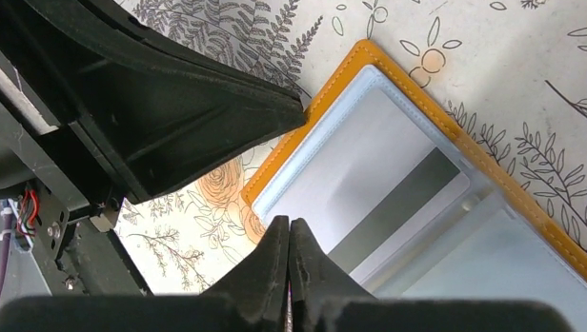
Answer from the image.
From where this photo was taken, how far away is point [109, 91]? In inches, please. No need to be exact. ~6 inches
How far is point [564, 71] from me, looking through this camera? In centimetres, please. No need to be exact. ~14 centimetres
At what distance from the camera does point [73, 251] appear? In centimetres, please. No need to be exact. ~36 centimetres
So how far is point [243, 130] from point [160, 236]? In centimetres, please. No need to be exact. ~13 centimetres
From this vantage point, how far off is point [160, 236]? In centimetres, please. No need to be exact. ~28 centimetres
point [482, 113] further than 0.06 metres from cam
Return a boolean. true
